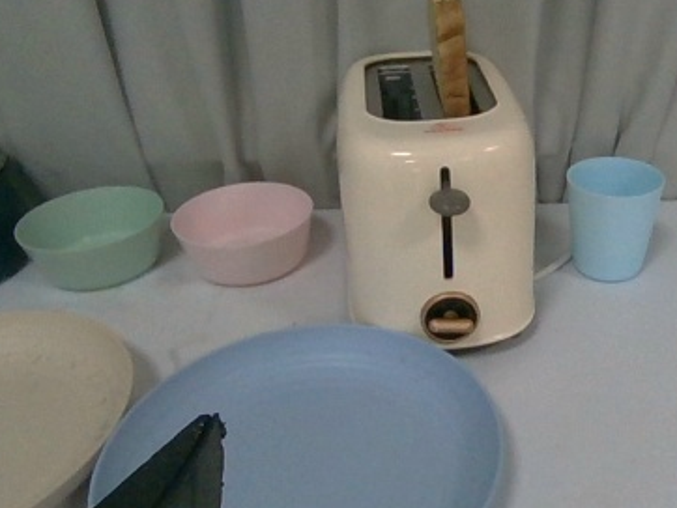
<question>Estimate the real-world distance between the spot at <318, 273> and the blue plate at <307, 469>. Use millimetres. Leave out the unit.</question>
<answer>225</answer>
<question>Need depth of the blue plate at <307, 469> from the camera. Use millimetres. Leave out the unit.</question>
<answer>443</answer>
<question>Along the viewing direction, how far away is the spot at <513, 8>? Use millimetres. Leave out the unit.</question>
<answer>586</answer>
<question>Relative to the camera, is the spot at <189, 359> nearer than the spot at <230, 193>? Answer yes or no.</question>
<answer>Yes.</answer>
